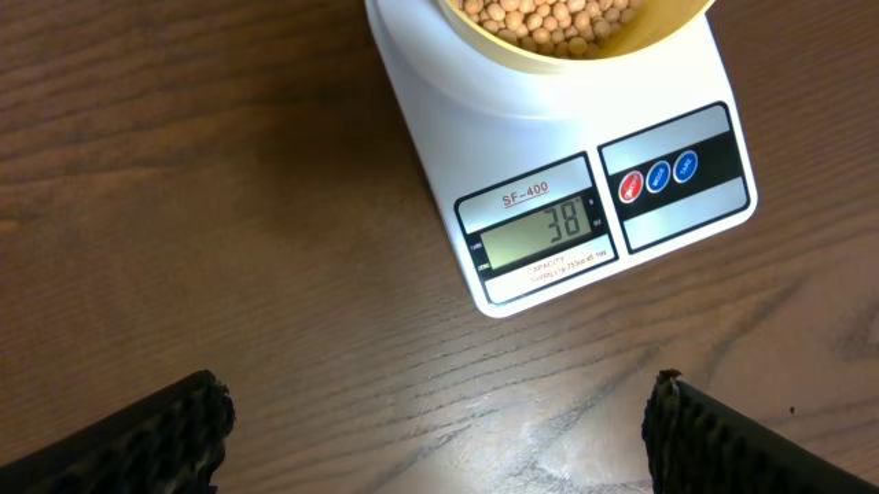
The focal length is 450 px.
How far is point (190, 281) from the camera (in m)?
0.22
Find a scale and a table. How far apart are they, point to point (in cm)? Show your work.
Scale: pixel (427, 111), depth: about 20.4 cm
Table: pixel (206, 206), depth: about 22.2 cm
Offset in the image plane: about 11.9 cm
Depth offset = 22.2 - 20.4 = 1.8 cm
Straight-line distance = sqrt(offset in the image plane^2 + depth offset^2) = sqrt(11.9^2 + 1.8^2) = 12.0 cm
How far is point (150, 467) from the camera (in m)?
0.07
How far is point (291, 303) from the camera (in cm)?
22.6
